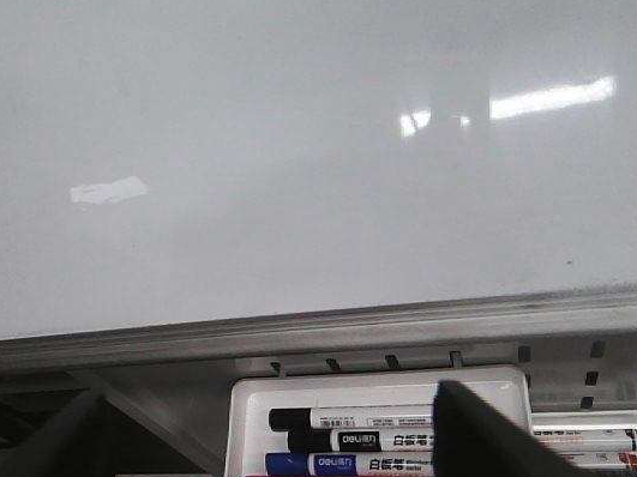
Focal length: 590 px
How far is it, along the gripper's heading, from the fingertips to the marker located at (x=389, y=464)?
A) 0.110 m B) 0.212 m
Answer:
B
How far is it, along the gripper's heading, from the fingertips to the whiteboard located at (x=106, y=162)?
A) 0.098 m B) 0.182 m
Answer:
B
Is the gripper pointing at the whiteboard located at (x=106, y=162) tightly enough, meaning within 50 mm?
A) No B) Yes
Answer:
A
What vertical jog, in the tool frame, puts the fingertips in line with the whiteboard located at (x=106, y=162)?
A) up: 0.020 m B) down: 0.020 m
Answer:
A
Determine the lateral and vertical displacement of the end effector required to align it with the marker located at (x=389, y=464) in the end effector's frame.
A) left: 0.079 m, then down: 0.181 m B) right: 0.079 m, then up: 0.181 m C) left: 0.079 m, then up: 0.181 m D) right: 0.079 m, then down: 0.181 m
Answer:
D
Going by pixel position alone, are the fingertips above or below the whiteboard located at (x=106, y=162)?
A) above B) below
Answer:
B
